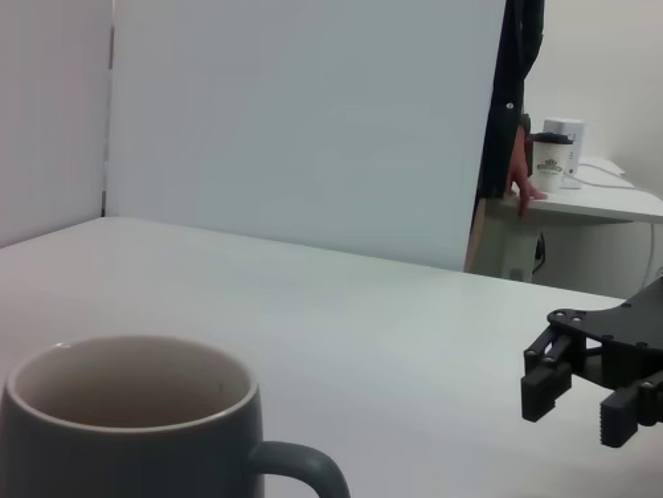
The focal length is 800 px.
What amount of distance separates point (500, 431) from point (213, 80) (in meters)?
0.493

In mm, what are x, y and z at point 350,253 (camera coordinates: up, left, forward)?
(-5, -19, 811)

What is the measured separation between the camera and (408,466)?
15.87 inches

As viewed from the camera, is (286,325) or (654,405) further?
(286,325)

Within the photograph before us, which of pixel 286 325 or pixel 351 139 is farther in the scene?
pixel 351 139

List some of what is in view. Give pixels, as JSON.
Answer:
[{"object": "grey cup", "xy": [134, 448]}]

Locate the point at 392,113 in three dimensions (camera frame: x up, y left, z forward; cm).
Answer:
(13.0, -5.8, 76.7)

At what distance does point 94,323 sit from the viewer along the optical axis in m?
0.551

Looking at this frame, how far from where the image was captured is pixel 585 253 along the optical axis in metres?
1.769

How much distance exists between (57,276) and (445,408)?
0.343m

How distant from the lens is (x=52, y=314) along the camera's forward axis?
56.3 centimetres

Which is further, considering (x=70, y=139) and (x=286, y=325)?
(x=70, y=139)

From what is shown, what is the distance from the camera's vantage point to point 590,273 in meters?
1.776

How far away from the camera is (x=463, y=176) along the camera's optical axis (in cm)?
76.2

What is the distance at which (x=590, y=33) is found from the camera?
5.750 feet

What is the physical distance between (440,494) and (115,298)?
12.67 inches

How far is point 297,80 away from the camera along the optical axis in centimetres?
78.4

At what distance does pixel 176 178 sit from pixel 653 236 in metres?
1.218
